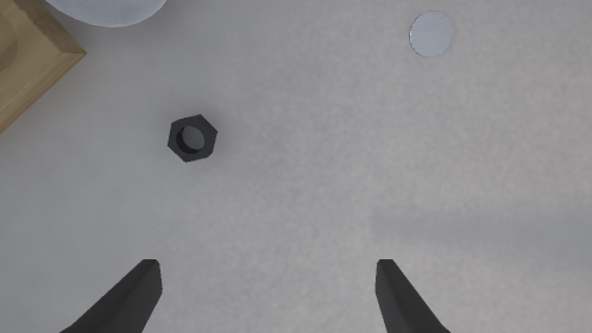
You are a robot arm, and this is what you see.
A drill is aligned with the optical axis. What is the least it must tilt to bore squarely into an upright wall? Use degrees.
75
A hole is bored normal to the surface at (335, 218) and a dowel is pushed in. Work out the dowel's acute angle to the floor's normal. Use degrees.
0
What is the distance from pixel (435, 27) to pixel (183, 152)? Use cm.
12.7
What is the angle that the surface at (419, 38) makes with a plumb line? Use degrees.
90
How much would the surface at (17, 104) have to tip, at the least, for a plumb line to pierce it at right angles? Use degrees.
89
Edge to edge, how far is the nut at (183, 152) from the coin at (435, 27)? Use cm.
9.8
